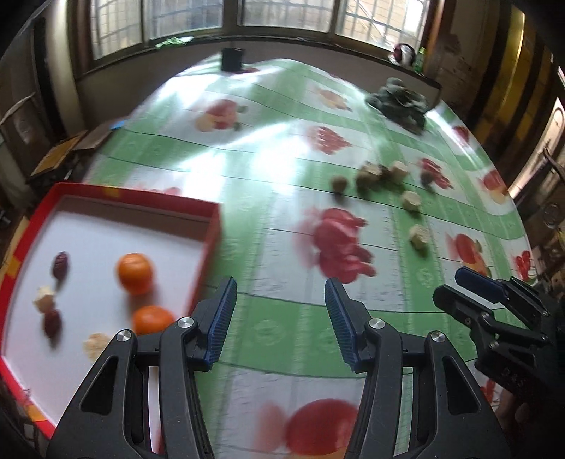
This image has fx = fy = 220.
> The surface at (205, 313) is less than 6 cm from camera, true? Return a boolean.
False
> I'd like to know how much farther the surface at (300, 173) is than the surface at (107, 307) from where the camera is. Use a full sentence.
Along the optical axis, the surface at (300, 173) is offset behind the surface at (107, 307) by 13.4 cm.
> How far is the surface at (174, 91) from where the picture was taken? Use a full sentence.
The distance between the lens and the surface at (174, 91) is 31.9 cm.
